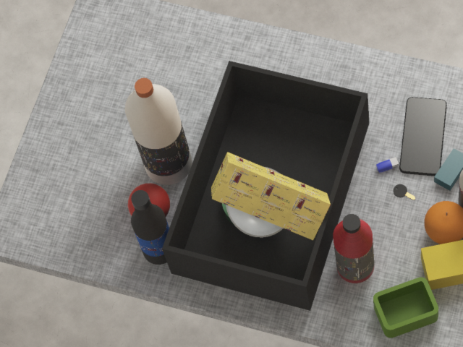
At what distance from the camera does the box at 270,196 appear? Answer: 2.84 m
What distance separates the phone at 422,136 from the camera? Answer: 3.03 m
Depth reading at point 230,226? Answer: 3.00 m
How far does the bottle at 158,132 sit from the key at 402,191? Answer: 0.47 m
